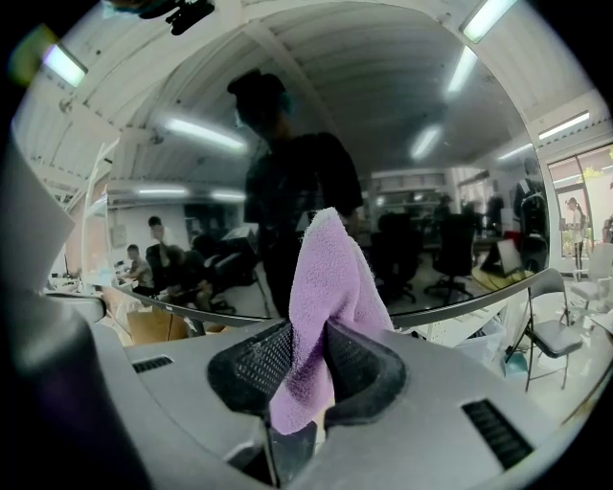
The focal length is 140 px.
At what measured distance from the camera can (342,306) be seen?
0.319 ft

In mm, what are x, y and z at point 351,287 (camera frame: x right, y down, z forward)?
(28, 30, 97)

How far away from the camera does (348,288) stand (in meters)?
0.097

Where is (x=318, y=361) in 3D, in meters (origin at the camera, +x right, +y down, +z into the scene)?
(0.006, 0.093, 0.097)

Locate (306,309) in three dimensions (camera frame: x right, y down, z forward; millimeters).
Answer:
(-3, 44, 94)

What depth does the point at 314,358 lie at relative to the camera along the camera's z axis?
97mm

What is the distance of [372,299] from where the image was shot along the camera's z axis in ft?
0.336

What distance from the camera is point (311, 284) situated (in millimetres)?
96

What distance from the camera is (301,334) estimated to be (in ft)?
0.310

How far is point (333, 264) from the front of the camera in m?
0.096

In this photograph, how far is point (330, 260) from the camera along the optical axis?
0.096m

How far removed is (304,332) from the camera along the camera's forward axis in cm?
9.5
